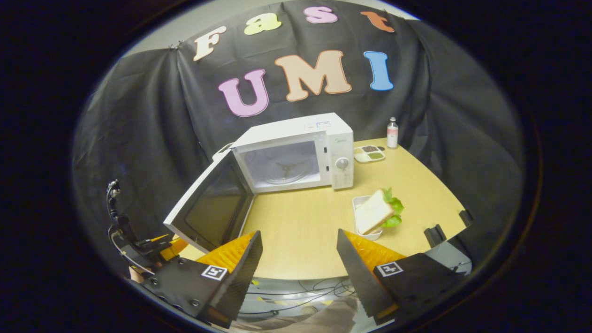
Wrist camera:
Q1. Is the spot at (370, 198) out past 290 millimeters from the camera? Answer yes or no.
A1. Yes.

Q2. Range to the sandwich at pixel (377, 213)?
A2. 324 millimeters.

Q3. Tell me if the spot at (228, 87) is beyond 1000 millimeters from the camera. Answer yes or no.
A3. No.

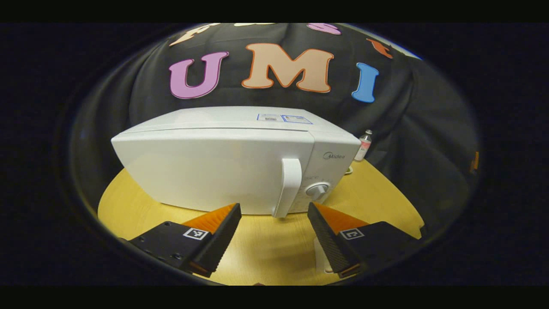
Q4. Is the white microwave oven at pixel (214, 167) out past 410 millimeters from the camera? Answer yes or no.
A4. No.

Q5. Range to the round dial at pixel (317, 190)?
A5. 208 millimeters.

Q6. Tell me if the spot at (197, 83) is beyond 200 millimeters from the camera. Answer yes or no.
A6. Yes.

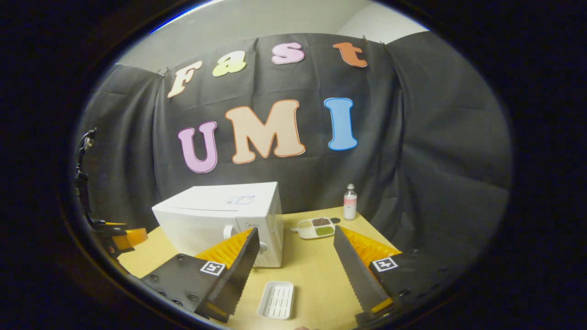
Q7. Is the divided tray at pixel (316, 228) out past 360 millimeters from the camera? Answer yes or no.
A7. Yes.

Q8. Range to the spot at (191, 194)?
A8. 474 millimeters.

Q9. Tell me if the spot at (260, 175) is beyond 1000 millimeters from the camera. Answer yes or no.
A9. No.

